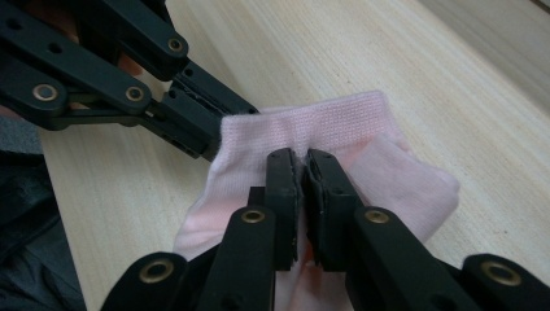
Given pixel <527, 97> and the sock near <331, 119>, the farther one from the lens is pixel <527, 97>.
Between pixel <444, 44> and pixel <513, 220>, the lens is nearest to pixel <513, 220>.
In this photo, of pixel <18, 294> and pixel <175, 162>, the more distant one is pixel <18, 294>.
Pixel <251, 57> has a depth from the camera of 0.152 metres.
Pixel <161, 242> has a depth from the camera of 0.124 metres.
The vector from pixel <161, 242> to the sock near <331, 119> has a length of 0.091 metres.
